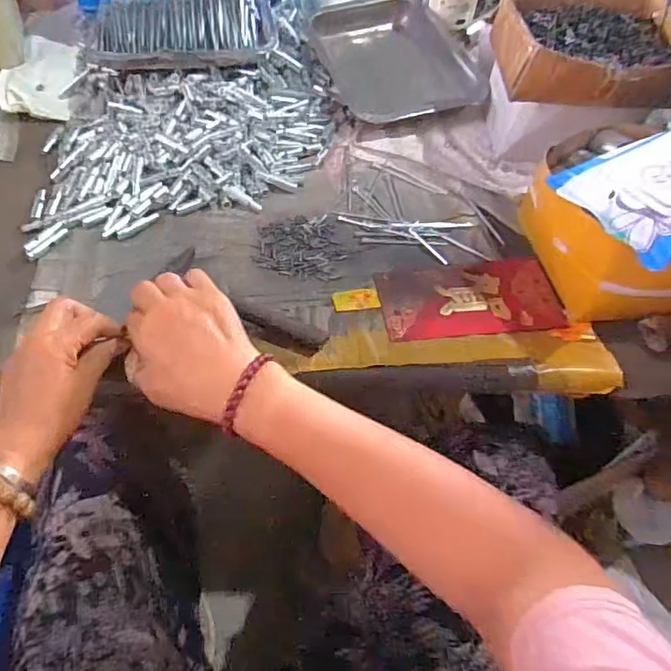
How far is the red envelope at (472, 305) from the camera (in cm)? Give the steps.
Endpoints: (380, 305), (556, 294)
Physical size ≈ 17.3 cm
Size in pixels = √((556 - 380)² + (305 - 294)²) = 176 px
Focal length ≈ 530 px
Distance = focal length × physical size / size in pixels = 530 × 17.3 / 176 = 52.1 cm
